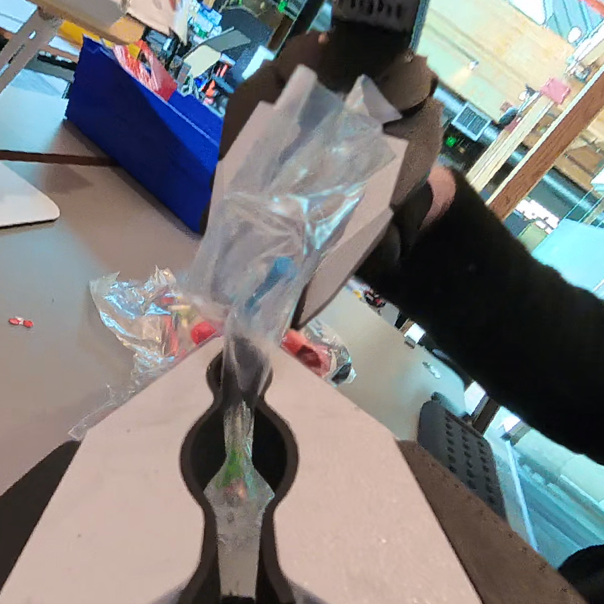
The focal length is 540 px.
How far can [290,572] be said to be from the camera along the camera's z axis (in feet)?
0.218

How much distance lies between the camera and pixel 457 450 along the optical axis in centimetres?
57.1

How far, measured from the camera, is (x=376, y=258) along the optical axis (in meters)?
0.296

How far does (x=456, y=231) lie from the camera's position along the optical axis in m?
0.369

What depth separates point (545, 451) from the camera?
174.34 inches

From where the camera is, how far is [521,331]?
39.1 cm

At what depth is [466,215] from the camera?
0.370 metres

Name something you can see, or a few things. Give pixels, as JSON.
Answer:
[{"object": "clear plastic bag", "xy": [268, 231]}]
